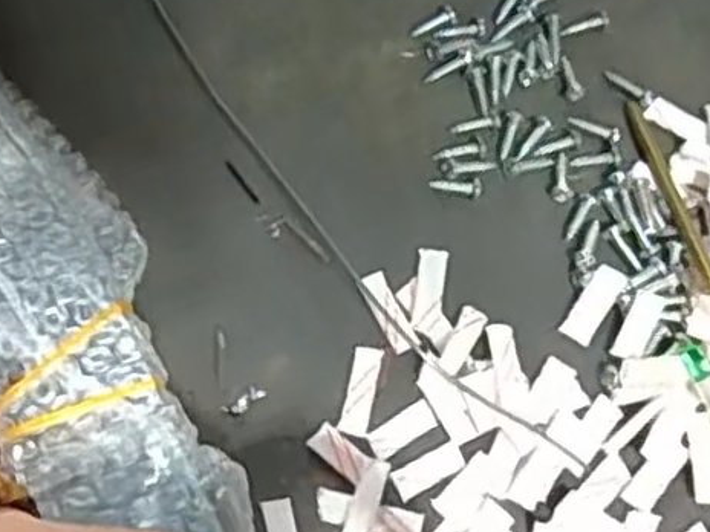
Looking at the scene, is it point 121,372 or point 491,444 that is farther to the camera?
point 491,444

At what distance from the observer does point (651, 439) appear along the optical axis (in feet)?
0.817

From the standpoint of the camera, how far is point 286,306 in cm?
25.0

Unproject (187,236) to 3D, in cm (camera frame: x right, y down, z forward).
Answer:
(-4.4, -0.8, 25.5)

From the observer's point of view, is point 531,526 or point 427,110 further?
point 427,110

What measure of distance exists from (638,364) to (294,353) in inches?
3.34

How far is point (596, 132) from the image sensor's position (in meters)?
0.273

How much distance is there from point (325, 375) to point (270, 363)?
1.4 centimetres

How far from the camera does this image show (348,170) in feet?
0.858

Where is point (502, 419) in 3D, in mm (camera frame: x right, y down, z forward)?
(35, 36, 244)

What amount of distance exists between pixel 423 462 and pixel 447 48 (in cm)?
11.3

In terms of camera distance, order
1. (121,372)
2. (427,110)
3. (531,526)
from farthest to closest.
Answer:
(427,110) > (531,526) > (121,372)

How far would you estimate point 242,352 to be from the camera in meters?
0.246

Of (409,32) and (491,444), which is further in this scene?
(409,32)

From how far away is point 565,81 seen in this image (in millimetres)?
276

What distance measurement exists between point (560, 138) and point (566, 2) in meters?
0.043

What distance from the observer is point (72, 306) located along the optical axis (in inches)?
8.72

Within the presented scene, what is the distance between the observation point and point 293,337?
0.248m

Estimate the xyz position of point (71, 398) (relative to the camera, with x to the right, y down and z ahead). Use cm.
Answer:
(-6.3, 2.9, 21.4)

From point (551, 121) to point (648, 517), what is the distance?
10.3 centimetres

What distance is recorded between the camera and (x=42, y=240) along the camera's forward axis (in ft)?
0.739

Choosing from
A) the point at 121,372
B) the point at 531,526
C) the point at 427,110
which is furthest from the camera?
the point at 427,110

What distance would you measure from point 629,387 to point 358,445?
69 mm
